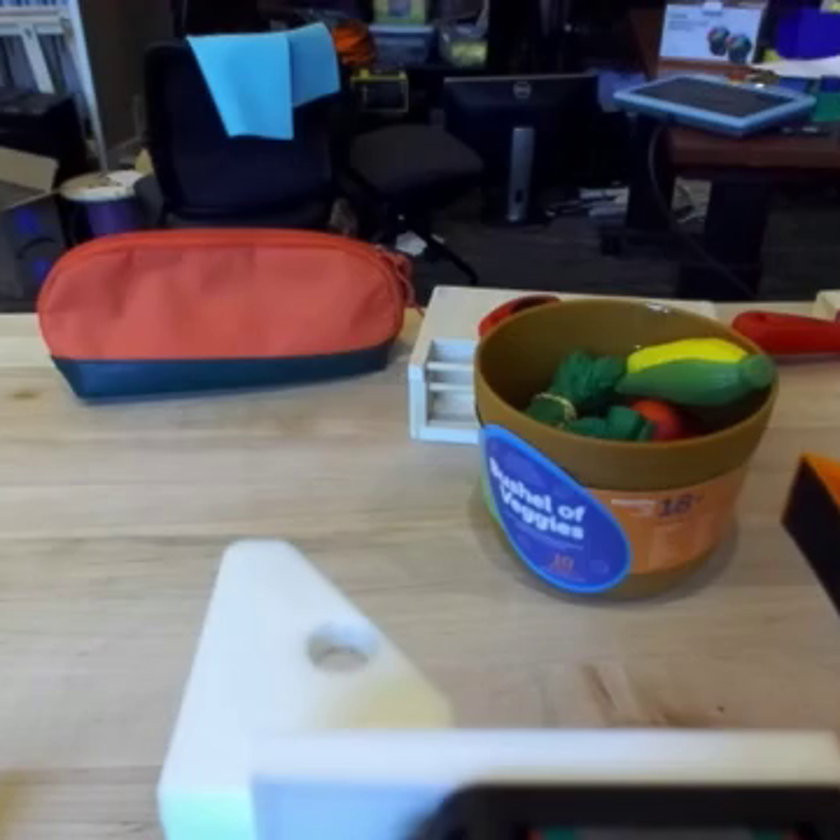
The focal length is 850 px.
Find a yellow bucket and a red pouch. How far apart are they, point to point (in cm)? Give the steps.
Yellow bucket: pixel (614, 505), depth ≈ 36.4 cm
Red pouch: pixel (227, 304), depth ≈ 55.0 cm
Offset across the image ≈ 23.7 cm
Depth offset = 55.0 - 36.4 = 18.6 cm
Total distance = √(offset across the image² + depth offset²) = √(23.7² + 18.6²) = 30.1 cm
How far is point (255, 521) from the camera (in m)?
0.459
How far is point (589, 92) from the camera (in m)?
3.015
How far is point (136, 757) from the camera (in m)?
0.337
